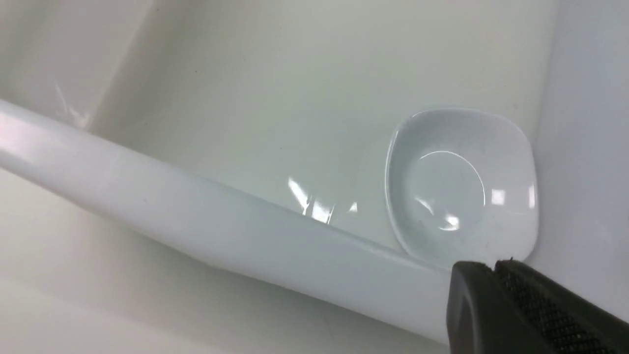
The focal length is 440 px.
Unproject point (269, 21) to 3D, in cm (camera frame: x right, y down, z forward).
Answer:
(-3.8, -12.8, 35.5)

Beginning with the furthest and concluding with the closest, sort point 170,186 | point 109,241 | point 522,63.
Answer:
point 522,63 > point 109,241 > point 170,186

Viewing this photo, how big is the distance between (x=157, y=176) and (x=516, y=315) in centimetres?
13.2

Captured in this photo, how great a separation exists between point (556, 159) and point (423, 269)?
23.5 cm

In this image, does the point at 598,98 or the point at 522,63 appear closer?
the point at 598,98

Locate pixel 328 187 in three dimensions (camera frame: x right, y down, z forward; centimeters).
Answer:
(0.9, 0.4, 34.0)

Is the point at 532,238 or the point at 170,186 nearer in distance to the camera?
the point at 170,186

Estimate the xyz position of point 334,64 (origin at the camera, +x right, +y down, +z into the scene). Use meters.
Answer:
(0.015, -0.097, 0.363)

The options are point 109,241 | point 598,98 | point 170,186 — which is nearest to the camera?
point 170,186

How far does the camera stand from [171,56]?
32.7 cm

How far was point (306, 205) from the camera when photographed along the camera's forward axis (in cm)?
33.2

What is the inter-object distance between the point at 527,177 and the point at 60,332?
1.197 ft

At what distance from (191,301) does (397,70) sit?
0.246 meters

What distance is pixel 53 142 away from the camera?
16.5 cm

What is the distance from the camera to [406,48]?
1.261ft

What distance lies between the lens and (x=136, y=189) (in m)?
0.168

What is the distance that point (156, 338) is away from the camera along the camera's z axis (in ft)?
0.932

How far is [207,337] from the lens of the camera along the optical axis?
293 millimetres

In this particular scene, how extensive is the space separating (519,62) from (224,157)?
281mm

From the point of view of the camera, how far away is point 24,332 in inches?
10.43

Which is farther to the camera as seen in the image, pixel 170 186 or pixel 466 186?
pixel 466 186

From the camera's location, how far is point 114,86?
30.8cm

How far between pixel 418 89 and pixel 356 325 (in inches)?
7.95
